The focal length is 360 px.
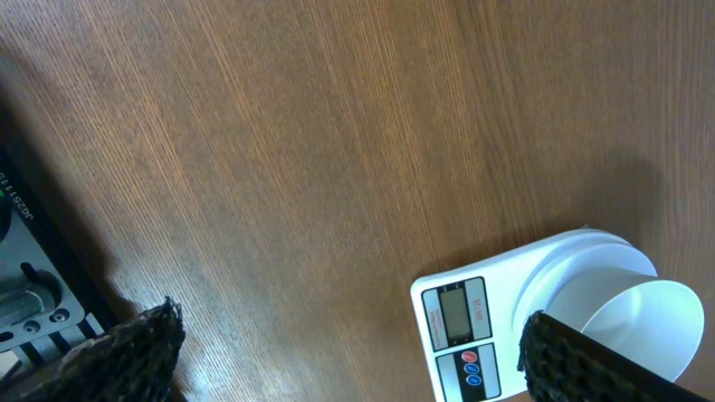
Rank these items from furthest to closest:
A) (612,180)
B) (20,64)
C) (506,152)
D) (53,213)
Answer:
(612,180) → (506,152) → (53,213) → (20,64)

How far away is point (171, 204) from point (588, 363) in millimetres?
268

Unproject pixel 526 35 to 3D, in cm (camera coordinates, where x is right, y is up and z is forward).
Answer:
(13.0, 12.9, 27.8)

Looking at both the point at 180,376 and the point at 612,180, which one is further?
the point at 612,180

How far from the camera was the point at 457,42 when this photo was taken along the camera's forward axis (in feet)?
0.89

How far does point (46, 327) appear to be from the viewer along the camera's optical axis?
24.6 centimetres

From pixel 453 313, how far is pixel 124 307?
0.27 metres

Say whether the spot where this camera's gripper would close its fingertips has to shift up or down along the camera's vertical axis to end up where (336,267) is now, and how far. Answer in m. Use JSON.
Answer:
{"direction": "down", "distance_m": 0.022}

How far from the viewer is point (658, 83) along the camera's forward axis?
31.3 cm

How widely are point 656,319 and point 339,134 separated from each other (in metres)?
0.31

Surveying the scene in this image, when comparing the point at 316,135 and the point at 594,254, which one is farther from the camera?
the point at 594,254

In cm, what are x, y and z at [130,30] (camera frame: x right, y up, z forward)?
(-14.5, 10.9, 22.9)

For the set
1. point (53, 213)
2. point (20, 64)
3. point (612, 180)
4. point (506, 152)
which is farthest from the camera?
point (612, 180)

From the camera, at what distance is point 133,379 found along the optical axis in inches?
3.02

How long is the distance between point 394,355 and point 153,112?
0.946 ft

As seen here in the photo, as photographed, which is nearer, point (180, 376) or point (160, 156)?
point (160, 156)

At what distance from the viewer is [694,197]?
1.178 feet

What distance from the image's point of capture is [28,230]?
0.738 feet

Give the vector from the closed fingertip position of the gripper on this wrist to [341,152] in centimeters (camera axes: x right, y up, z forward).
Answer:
(-1.2, 7.1, 18.2)

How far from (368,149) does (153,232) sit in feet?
0.57

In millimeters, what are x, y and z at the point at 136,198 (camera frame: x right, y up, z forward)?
(-159, 3, 259)

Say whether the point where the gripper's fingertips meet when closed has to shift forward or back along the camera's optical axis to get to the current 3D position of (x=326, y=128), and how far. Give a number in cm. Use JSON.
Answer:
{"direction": "forward", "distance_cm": 17.5}

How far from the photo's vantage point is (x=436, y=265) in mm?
323

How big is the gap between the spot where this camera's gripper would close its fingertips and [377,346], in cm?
26.3

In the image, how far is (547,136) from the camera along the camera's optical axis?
0.31 m

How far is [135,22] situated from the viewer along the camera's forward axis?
0.23 meters

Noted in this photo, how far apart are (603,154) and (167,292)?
39.0cm
